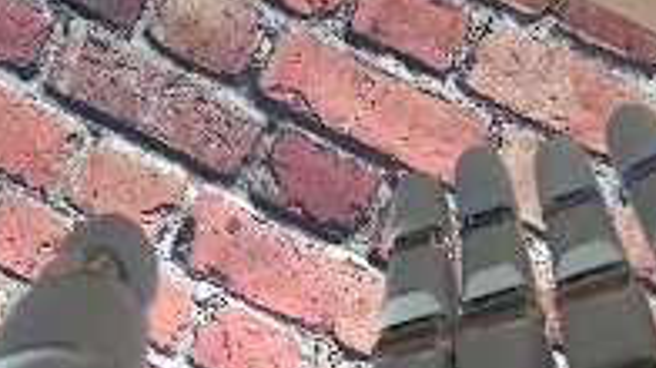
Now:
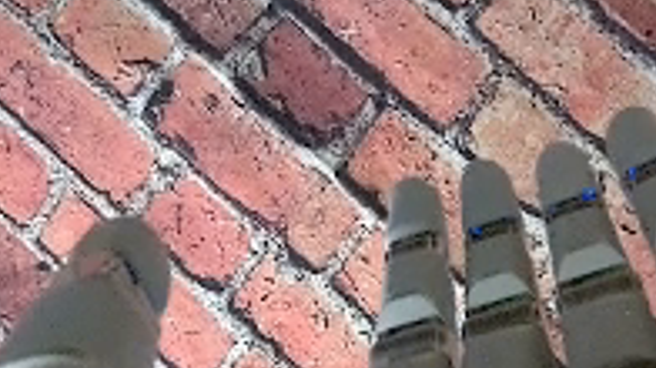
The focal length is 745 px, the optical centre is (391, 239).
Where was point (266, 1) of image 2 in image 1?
[264, 118]
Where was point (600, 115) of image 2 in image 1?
[602, 132]
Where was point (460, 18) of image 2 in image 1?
[450, 82]
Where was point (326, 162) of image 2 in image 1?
[355, 252]
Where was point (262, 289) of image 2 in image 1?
out of view
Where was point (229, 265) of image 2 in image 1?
out of view
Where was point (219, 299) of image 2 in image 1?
out of view
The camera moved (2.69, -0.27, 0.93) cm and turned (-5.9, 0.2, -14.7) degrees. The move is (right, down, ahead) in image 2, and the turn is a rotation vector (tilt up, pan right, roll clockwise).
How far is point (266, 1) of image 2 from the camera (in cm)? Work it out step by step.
Same point in image 1: (264, 118)
Lens distortion: small, but non-square pixels can throw off triangulation
Depth ≈ 56.5 cm
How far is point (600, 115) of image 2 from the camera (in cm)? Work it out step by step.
Same point in image 1: (602, 132)
Lens distortion: small, but non-square pixels can throw off triangulation
Depth ≈ 55.1 cm
